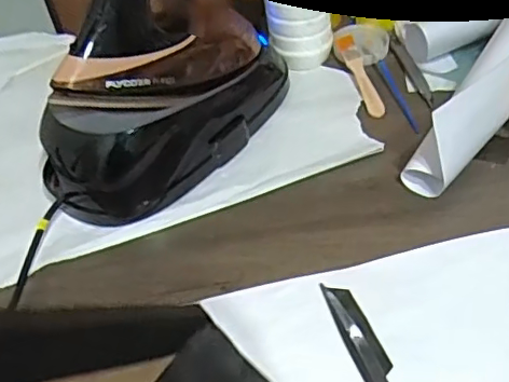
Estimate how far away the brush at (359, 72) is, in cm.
72.7
